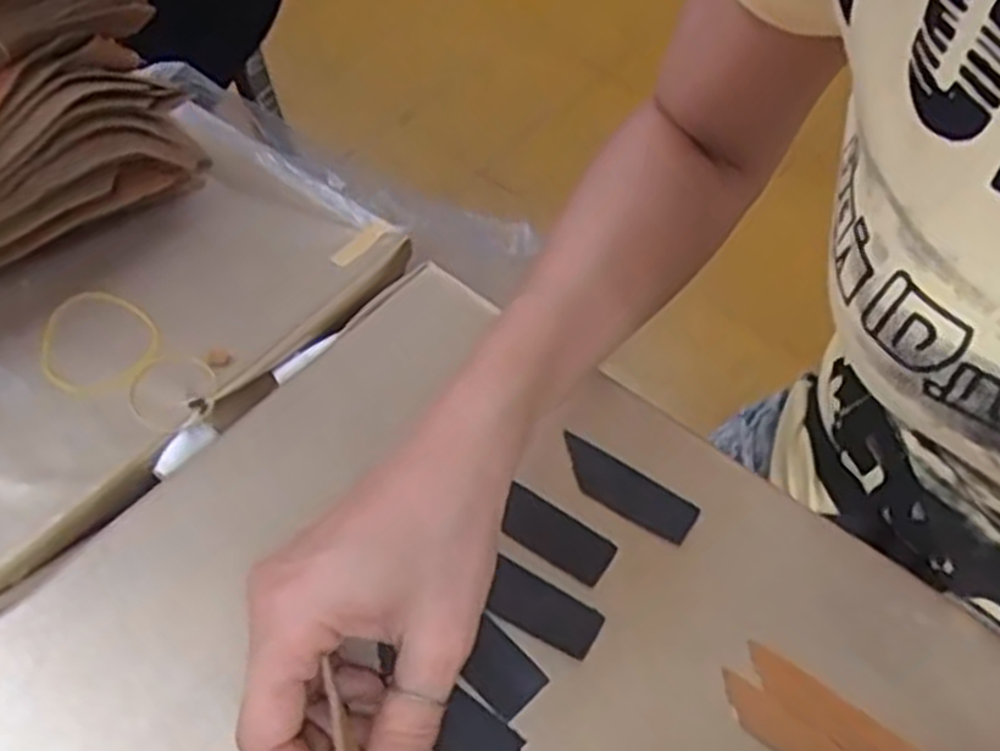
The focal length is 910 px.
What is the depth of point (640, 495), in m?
0.382
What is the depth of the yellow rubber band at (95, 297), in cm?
41.4
